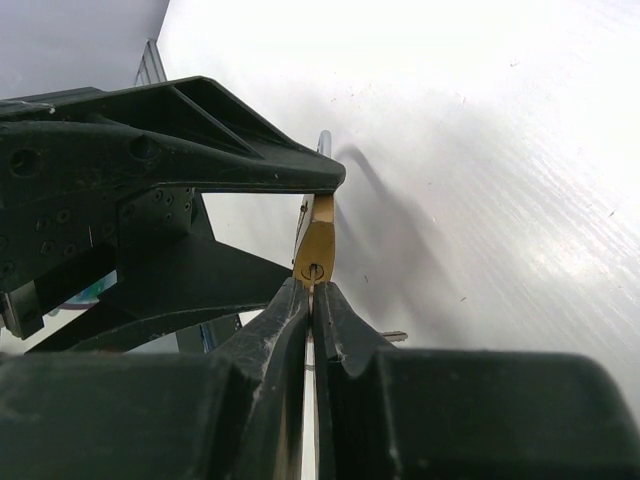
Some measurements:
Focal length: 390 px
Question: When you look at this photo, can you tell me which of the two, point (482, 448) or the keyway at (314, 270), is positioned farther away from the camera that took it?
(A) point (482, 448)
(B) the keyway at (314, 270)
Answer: B

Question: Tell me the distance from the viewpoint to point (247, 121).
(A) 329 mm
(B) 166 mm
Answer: B

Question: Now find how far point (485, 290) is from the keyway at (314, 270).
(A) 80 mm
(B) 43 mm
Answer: A

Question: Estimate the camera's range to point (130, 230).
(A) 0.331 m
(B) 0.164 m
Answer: B

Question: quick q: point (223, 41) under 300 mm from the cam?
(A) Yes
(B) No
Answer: B

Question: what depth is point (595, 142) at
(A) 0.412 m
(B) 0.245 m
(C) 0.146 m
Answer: C

